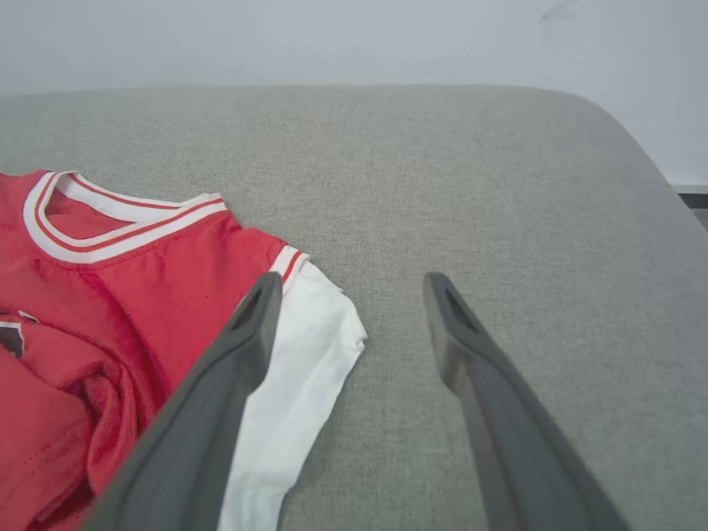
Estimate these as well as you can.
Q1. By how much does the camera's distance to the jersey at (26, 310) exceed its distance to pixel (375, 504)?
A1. 0.027 metres

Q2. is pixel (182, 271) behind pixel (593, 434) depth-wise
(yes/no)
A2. yes

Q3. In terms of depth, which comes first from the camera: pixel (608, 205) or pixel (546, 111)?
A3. pixel (608, 205)

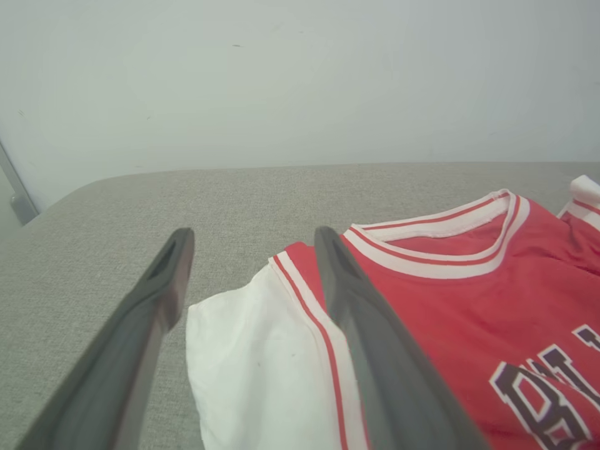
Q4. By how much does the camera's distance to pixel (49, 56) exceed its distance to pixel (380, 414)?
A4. 0.479 metres

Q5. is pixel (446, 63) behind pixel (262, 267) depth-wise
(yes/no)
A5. yes

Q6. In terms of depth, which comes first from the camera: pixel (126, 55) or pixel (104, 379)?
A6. pixel (104, 379)

